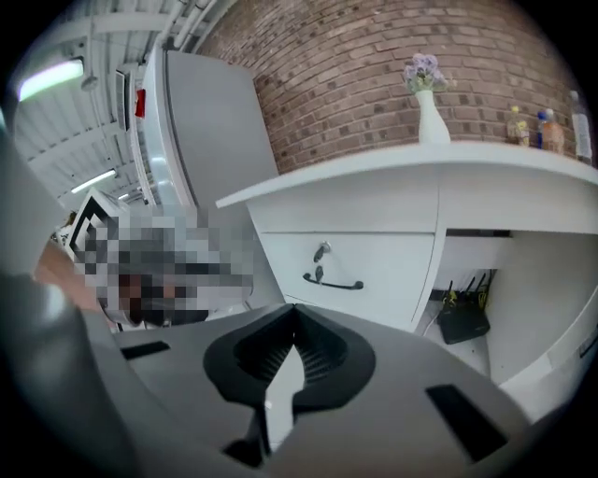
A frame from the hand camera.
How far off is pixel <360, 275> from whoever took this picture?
Depth: 0.210 meters.
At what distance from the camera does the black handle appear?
0.237 meters.
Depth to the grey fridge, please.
Around 0.441 meters.
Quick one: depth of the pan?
This photo doesn't show any pan.
